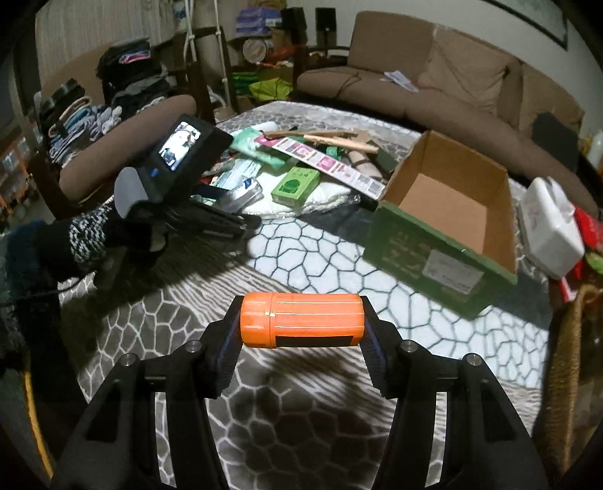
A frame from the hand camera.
Input: Give me the range from the camera to the spot at (259,339). Measure in cm. Round it.
Output: 9
Input: What is the distance between the camera and the spot at (459,236) in cm? Round it.
Output: 29
Input: So how far away from us is the spot at (348,187) in this picture in cm? Round it.
Output: 32
Input: the depth at the spot at (264,178) in cm? Round it.
Output: 35
